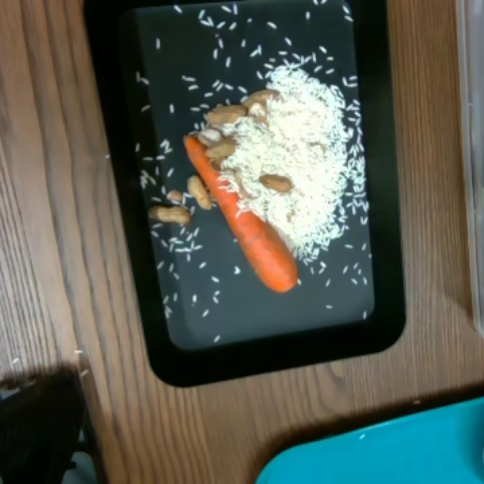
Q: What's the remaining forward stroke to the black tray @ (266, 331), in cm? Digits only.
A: 20.9
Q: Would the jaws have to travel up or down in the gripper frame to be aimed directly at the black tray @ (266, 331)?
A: down
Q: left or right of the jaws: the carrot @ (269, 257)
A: left
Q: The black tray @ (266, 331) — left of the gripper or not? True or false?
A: True.
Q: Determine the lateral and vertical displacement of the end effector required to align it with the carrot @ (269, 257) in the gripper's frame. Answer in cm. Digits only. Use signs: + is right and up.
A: -1.5, -7.4
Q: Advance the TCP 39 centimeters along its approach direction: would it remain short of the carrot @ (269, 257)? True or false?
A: False.
